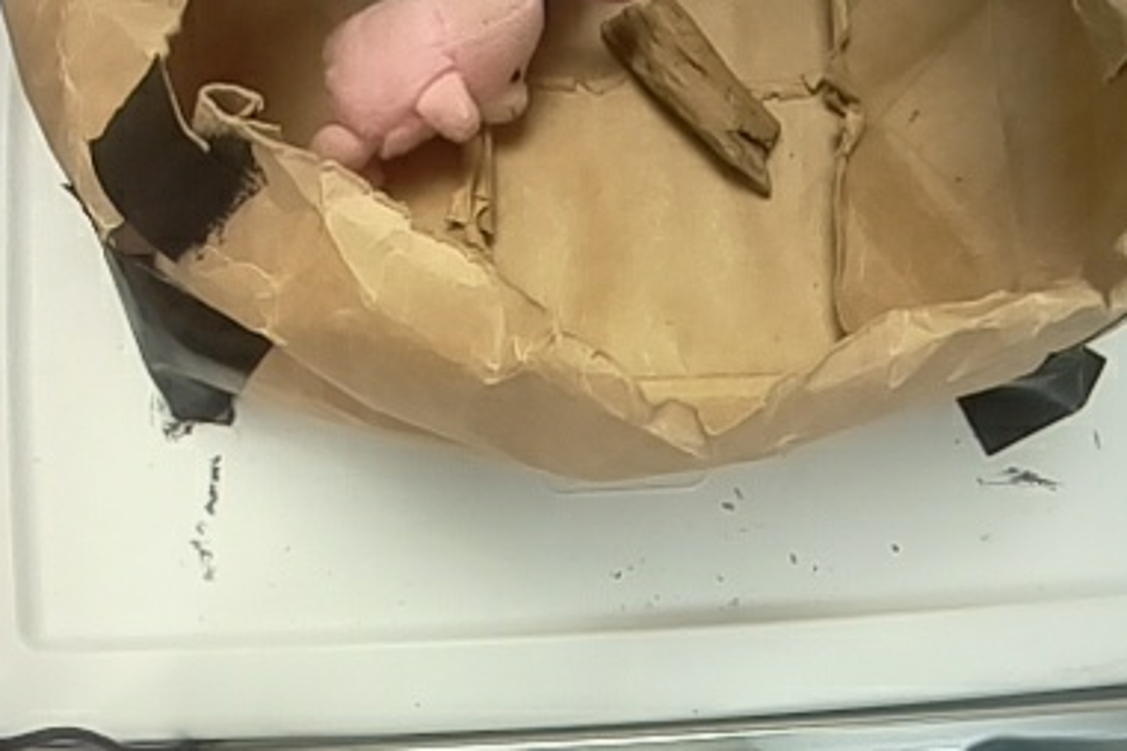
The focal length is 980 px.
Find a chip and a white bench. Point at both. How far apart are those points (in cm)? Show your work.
Chip: at (693, 93), depth ≈ 27.7 cm
White bench: at (604, 575), depth ≈ 28.3 cm
Difference in the image plane ≈ 14.0 cm
Depth difference = 28.3 − 27.7 = 0.6 cm
Total distance = √(difference in the image plane² + depth difference²) = √(14.0² + 0.6²) = 14.0 cm
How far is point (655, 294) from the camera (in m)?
0.287
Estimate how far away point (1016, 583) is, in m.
0.281
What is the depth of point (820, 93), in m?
0.289
